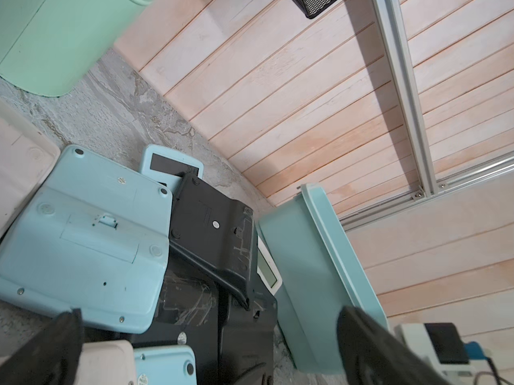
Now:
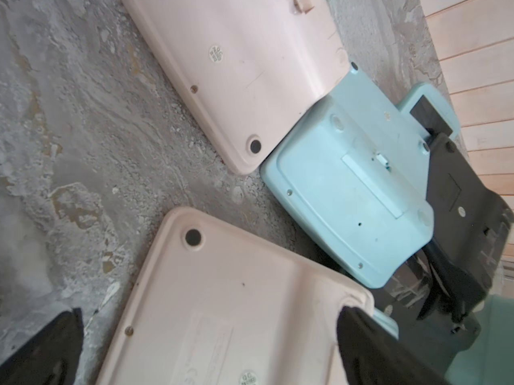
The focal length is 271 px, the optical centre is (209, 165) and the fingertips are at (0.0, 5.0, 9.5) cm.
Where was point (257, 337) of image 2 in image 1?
out of view
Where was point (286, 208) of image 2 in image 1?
[26, 307]
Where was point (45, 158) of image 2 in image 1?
out of view
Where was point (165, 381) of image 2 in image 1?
out of view
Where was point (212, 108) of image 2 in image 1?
out of view
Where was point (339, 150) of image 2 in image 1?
[55, 231]
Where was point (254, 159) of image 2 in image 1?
out of view
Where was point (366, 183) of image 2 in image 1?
[93, 247]
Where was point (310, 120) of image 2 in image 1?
[21, 216]
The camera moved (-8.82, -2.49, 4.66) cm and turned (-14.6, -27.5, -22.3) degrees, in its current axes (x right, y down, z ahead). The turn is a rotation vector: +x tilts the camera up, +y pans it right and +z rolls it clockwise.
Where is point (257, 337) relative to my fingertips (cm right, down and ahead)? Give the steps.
Match in image 1: out of view, so can't triangulate
Depth by eye ~ 12.8 cm
Right of the camera ~ 2.3 cm
Down from the camera ~ 7.6 cm
Offset = (right, down, depth) - fingertips = (2.3, 7.6, 12.8) - (0.0, 5.0, 9.5) = (2.3, 2.6, 3.3) cm
Between the fingers? no
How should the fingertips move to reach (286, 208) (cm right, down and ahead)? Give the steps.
Match in image 1: (26, 307)
Lens distortion: small
Without the rotation = (26, 307) rotated by (14.6, 27.5, 22.3) degrees = (164, 173)
Shift in x = 164 - 286 = -122 px
Pixels from centre = 164 - 209 = -45 px
Depth = (focal length * move right - pixels from centre * move ahead) / shift = (271 * (-8.82) - (-45) * 4.66) / (-122) = (-2390.22 - (-209.7)) / (-122) = -2180.52 / (-122) = 17.9 cm
Right of the camera = (x - centre x) * depth / focal length = (286 - 209) * 17.9 / 271 = 5.1 cm
Down from the camera = (y - centre y) * depth / focal length = (208 - 165) * 17.9 / 271 = 2.8 cm
Offset = (right, down, depth) - fingertips = (5.1, 2.8, 17.9) - (0.0, 5.0, 9.5) = (5.1, -2.2, 8.4) cm
Between the fingers? no
